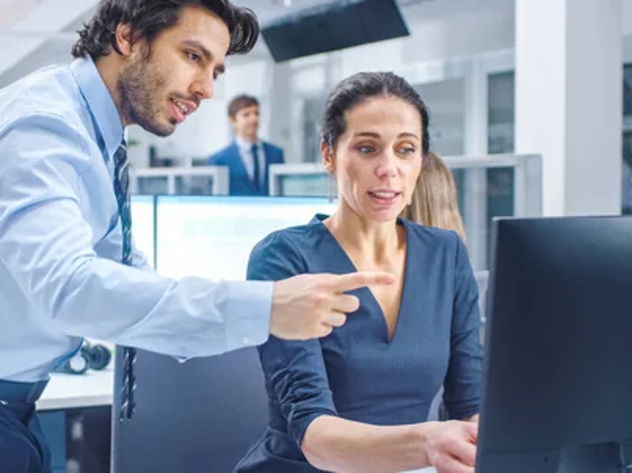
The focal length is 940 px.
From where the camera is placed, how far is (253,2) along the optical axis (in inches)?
300

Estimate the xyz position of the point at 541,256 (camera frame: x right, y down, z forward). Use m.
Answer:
(0.21, 0.02, 0.86)

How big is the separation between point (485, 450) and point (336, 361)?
22.7 inches

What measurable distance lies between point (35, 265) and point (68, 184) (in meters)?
0.17

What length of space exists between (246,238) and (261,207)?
0.09m

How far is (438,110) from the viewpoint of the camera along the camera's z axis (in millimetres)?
8596

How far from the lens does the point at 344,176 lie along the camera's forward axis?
1592 millimetres

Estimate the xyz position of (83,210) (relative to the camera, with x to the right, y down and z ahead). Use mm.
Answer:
(-325, -36, 1302)

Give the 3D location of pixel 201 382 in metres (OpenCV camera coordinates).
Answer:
(-0.20, 0.26, 1.66)

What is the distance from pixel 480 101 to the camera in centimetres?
814

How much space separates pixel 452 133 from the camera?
850 cm

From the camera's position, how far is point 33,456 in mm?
1574

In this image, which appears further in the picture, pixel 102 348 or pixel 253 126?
pixel 253 126

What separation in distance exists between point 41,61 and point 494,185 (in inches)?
231

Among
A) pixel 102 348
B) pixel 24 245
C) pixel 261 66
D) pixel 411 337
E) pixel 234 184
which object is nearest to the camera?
pixel 24 245

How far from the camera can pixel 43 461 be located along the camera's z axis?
1615mm

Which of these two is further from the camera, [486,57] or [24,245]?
[486,57]

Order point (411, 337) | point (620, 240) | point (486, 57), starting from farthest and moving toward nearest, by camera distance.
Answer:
point (486, 57) → point (411, 337) → point (620, 240)

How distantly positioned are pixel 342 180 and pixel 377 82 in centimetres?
18

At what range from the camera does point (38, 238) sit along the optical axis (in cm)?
106

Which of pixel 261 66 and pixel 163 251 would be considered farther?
pixel 261 66

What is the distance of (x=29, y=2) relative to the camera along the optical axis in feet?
28.1

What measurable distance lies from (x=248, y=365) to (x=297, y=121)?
28.2ft
